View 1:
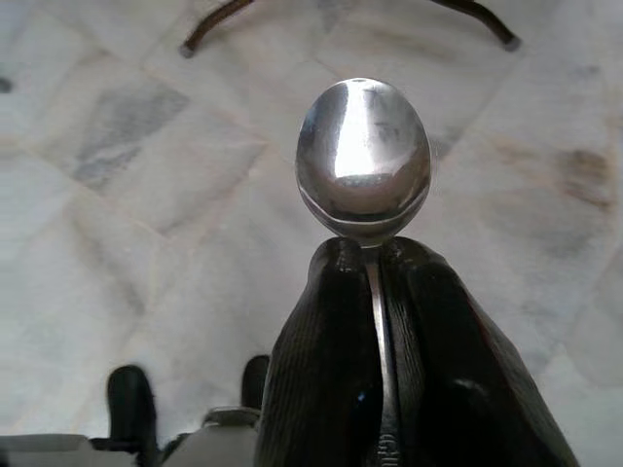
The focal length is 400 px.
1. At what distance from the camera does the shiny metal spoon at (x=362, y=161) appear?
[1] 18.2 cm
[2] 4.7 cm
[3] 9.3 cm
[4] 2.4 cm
[3]
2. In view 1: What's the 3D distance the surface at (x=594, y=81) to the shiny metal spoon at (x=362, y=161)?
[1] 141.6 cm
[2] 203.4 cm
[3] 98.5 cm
[3]
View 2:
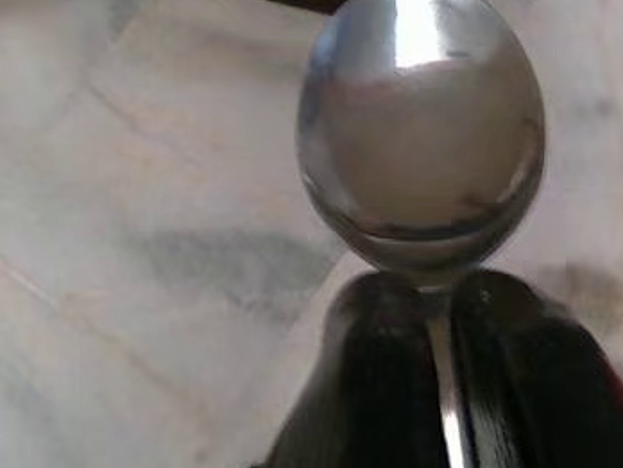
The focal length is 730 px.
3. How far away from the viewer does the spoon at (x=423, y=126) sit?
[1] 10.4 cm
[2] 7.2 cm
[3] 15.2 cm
[1]
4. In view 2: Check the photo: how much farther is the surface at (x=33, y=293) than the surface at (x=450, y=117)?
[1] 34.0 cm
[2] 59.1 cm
[2]
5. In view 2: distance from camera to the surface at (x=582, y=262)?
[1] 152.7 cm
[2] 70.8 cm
[2]
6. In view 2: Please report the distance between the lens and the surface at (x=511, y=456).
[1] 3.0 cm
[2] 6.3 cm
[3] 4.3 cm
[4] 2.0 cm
[2]
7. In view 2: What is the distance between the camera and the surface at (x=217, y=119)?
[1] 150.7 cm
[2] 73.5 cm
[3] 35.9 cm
[2]
